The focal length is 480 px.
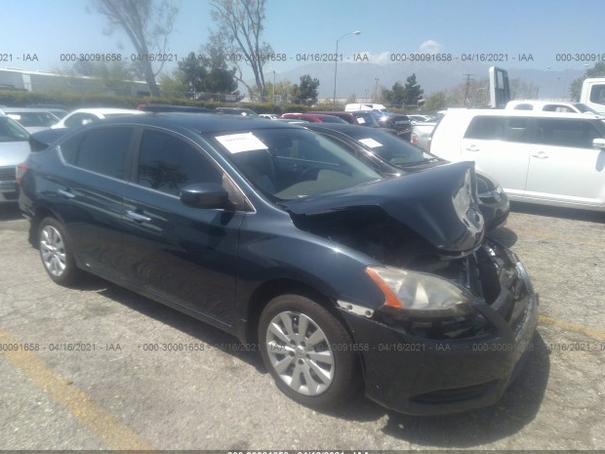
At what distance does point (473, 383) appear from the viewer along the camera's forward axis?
7.92ft

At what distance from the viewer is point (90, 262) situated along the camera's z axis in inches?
161

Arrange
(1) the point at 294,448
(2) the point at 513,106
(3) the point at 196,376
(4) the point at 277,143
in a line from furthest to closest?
(2) the point at 513,106, (4) the point at 277,143, (3) the point at 196,376, (1) the point at 294,448

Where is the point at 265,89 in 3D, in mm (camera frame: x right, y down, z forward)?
(-3812, -14327, 49631)

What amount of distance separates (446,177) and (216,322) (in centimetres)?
180

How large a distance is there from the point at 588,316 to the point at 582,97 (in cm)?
1557

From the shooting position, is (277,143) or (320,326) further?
(277,143)

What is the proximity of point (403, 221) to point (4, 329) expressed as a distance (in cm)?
318

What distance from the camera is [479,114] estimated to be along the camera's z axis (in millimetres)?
8247

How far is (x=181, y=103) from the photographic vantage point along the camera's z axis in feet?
95.6

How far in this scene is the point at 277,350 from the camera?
2.86 metres

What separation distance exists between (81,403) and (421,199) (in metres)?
2.31

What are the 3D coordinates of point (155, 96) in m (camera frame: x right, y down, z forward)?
(-9.41, -8.37, 30.51)

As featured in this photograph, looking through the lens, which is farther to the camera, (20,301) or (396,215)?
(20,301)

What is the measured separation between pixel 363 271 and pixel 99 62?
1032 inches

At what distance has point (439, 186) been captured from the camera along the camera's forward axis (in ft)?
9.65

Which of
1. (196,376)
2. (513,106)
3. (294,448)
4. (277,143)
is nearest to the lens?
(294,448)

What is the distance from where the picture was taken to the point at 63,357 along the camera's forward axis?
10.8 ft

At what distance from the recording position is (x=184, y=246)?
3191mm

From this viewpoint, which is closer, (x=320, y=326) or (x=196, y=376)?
(x=320, y=326)

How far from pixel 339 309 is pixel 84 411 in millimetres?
1580

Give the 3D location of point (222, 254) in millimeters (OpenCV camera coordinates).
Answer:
(-501, 172, 2998)

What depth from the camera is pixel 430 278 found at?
2.46 metres
